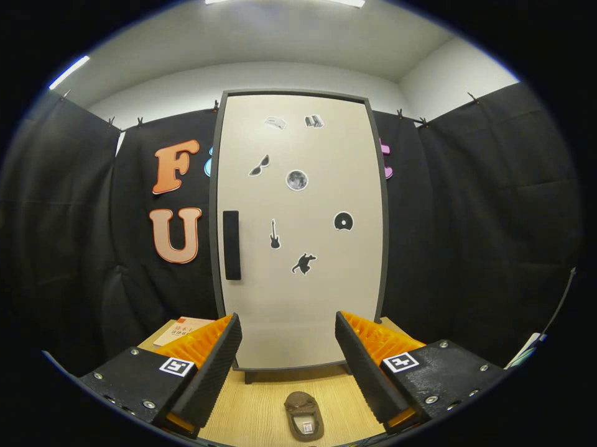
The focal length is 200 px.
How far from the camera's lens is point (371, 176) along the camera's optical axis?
414mm

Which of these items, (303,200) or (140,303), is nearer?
(303,200)

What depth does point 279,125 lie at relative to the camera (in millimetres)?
385

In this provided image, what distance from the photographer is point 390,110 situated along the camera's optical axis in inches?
43.82

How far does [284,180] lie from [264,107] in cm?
20.8

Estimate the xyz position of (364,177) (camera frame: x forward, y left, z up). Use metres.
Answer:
(0.411, -0.141, 0.112)

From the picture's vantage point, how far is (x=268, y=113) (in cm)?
38.2

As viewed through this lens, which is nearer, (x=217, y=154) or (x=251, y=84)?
(x=217, y=154)

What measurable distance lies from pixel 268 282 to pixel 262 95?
1.569 ft

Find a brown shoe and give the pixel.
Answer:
[303,415]

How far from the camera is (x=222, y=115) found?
1.205ft

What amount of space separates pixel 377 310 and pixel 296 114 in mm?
542

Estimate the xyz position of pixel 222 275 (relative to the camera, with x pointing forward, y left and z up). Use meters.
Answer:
(0.364, 0.146, -0.116)

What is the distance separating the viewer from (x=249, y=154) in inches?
14.79

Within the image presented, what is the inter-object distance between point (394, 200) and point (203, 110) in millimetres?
1258

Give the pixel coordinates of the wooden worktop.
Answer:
(254, 413)

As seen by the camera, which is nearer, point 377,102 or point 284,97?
point 284,97

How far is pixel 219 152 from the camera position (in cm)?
36.6

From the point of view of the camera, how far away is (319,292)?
1.290 feet
